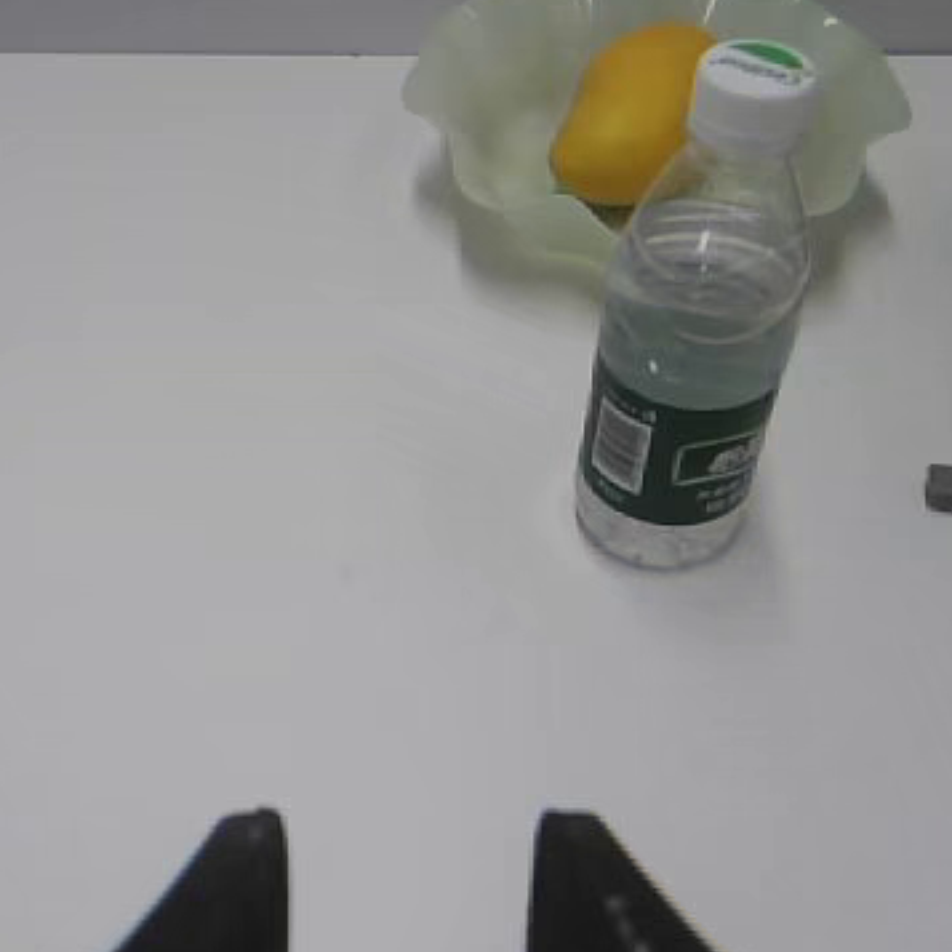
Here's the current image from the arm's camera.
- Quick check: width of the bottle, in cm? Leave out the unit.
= 5.6
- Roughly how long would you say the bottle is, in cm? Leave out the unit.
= 16.9
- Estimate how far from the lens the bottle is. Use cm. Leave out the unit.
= 36.8
